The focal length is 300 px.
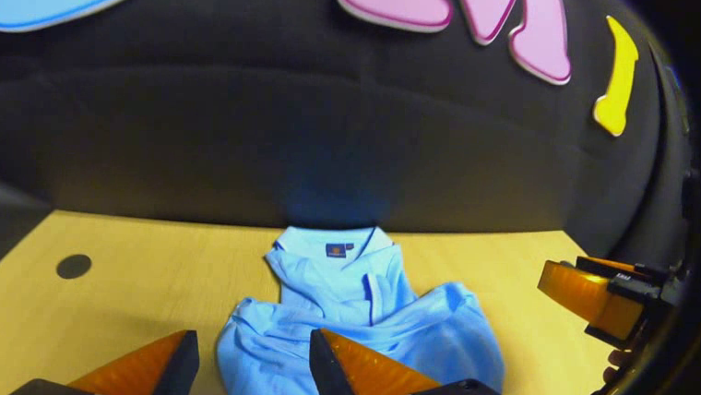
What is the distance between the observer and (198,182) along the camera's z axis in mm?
366

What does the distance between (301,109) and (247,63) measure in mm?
88

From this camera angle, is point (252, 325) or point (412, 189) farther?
point (412, 189)

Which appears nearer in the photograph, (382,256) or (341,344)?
(341,344)

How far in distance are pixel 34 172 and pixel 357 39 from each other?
1.755 feet

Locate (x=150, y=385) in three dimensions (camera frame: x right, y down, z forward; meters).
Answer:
(-0.065, 0.080, 0.069)

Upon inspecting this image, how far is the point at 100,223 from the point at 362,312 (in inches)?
16.45

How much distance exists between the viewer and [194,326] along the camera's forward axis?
0.24 m

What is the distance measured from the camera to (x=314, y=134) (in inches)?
14.17

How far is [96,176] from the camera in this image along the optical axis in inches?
12.39

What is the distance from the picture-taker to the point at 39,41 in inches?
5.86

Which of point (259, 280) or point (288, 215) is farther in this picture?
point (288, 215)

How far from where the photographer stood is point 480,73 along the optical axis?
33.8 centimetres

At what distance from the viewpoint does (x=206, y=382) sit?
0.622ft

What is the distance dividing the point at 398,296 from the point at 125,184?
0.41 meters

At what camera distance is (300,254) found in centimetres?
38.6

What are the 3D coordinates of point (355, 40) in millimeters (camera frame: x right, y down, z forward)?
(20, -196, 289)
